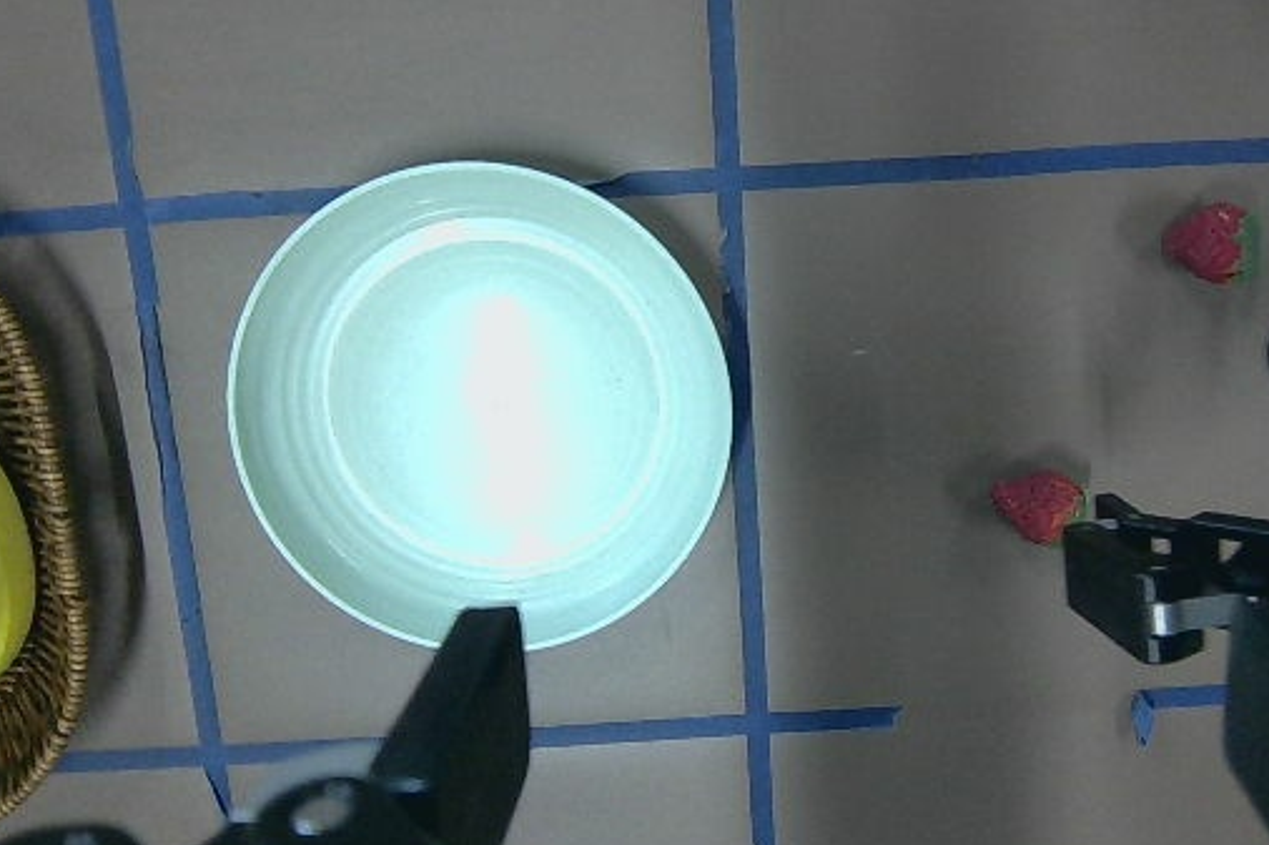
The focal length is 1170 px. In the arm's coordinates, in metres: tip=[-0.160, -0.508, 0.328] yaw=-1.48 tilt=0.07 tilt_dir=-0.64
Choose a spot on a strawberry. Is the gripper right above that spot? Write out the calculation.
Strawberry: pixel (1047, 500)
Going straight down, the gripper lands at: (801, 321)
Offset right in the picture ≈ 0.098 m
Offset up in the picture ≈ -0.072 m
Picture right, in the arm's axes = (cos(yaw), sin(yaw)) = (cos(-1.48), sin(-1.48)) = (0.091, -0.996)
Picture up, in the arm's axes = (-sin(yaw), cos(yaw)) = (0.996, 0.091)
Move = offset right · picture right + offset up · picture up = 0.098 · (0.091, -0.996) + (-0.072) · (0.996, 0.091) = (-0.063, -0.104) m
Target = tip + move = (-0.160, -0.508) + (-0.063, -0.104) = (-0.223, -0.612) m
Distance to move = √((-0.063)² + (-0.104)²) = 0.122 m
Lined up (within 0.02 m)? 0.122 ≥ 0.02, so no
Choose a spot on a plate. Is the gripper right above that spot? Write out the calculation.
Plate: pixel (482, 392)
Going straight down, the gripper lands at: (801, 321)
Offset right in the picture ≈ -0.131 m
Offset up in the picture ≈ -0.026 m
Picture right, in the arm's axes = (cos(yaw), sin(yaw)) = (cos(-1.48), sin(-1.48)) = (0.091, -0.996)
Picture up, in the arm's axes = (-sin(yaw), cos(yaw)) = (0.996, 0.091)
Move = offset right · picture right + offset up · picture up = -0.131 · (0.091, -0.996) + (-0.026) · (0.996, 0.091) = (-0.038, 0.128) m
Target = tip + move = (-0.160, -0.508) + (-0.038, 0.128) = (-0.198, -0.380) m
Distance to move = √((-0.038)² + 0.128²) = 0.134 m
Lined up (within 0.02 m)? 0.134 ≥ 0.02, so no
